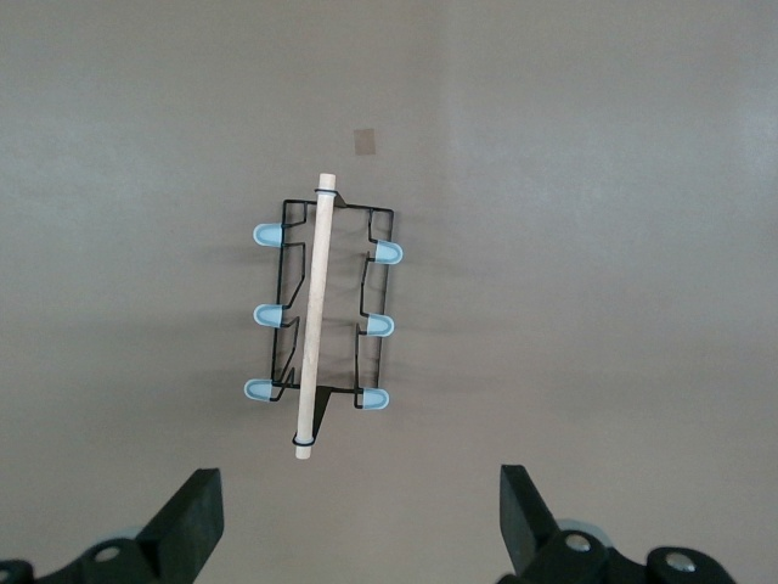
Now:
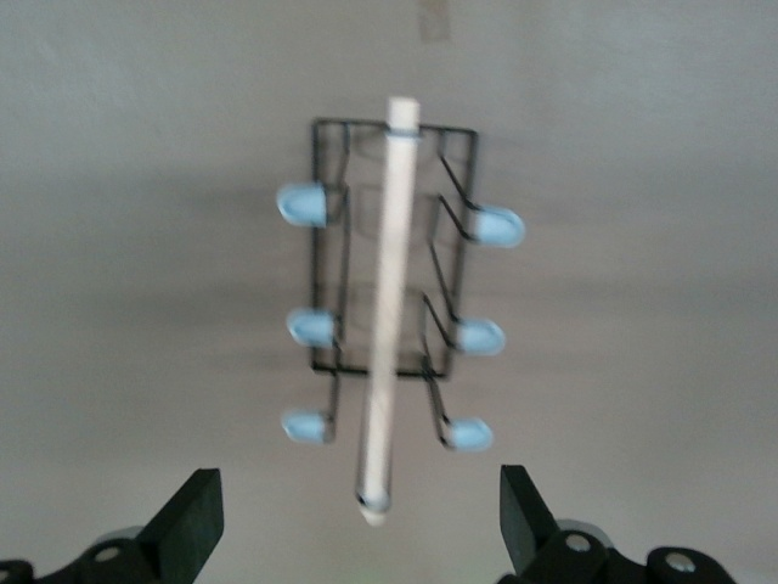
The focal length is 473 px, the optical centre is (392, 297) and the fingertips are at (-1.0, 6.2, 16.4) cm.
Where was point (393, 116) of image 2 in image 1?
[320, 182]
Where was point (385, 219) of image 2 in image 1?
[315, 240]
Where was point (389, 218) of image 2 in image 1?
[316, 239]
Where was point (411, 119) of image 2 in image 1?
[330, 183]
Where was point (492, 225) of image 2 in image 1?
[384, 250]
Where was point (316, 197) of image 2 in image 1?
[277, 230]
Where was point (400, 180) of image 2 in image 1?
[322, 216]
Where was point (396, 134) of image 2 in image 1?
[321, 190]
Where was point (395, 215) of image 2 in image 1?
[320, 237]
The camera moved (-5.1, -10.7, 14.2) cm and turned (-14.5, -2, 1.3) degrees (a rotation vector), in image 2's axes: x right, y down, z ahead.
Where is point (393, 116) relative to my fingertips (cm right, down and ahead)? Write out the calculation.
Match in image 1: (320, 182)
Lens distortion: small
Corrected for the turn = (320, 182) rotated by (14.5, 2, -1.3) degrees = (326, 46)
Parallax in y = 46 − 116 = -70 px
Pixels from centre = 46 − 297 = -251 px
Depth = (focal length × move down − pixels from centre × move ahead) ÷ parallax = (473 × (-10.7) − (-251) × 14.2) ÷ (-70) = (-5061.1 − (-3564.2)) ÷ (-70) = -1496.9 ÷ (-70) = 21.4 cm
Right of the camera = (x − centre x) × depth ÷ focal length = (393 − 392) × 21.4 ÷ 473 = 0.0 cm
Down from the camera = (y − centre y) × depth ÷ focal length = (116 − 297) × 21.4 ÷ 473 = -8.2 cm
Offset = (right, down, depth) − fingertips = (0.0, -8.2, 21.4) − (-1.0, 6.2, 16.4) = (1.0, -14.4, 5.0) cm
If I closed now, would that point be between the fingertips? no
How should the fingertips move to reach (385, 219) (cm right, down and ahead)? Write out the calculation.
Match in image 1: (315, 240)
Lens distortion: small
Corrected for the turn = (315, 240) rotated by (14.5, 2, -1.3) degrees = (325, 114)
Parallax in y = 114 − 219 = -105 px
Pixels from centre = 114 − 297 = -183 px
Depth = (focal length × move down − pixels from centre × move ahead) ÷ parallax = (473 × (-10.7) − (-183) × 14.2) ÷ (-105) = (-5061.1 − (-2598.6)) ÷ (-105) = -2462.5 ÷ (-105) = 23.5 cm
Right of the camera = (x − centre x) × depth ÷ focal length = (385 − 392) × 23.5 ÷ 473 = -0.3 cm
Down from the camera = (y − centre y) × depth ÷ focal length = (219 − 297) × 23.5 ÷ 473 = -3.9 cm
Offset = (right, down, depth) − fingertips = (-0.3, -3.9, 23.5) − (-1.0, 6.2, 16.4) = (0.7, -10.1, 7.1) cm
If I closed now, would that point be between the fingertips? no
